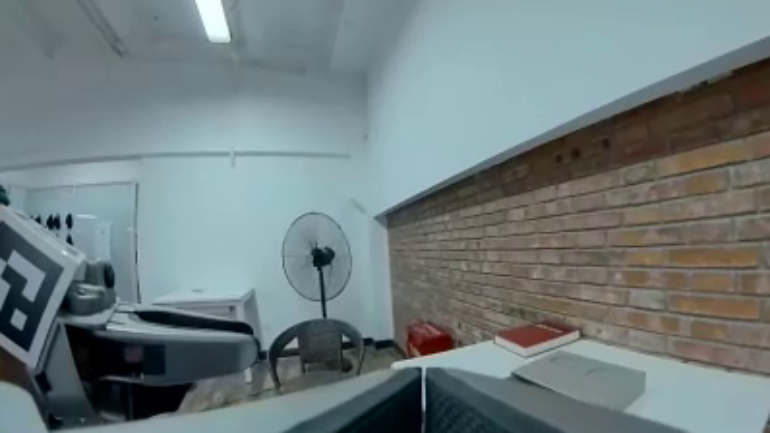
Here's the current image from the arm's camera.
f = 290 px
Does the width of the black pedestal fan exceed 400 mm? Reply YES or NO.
YES
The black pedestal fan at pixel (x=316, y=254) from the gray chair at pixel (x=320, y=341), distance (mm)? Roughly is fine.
948
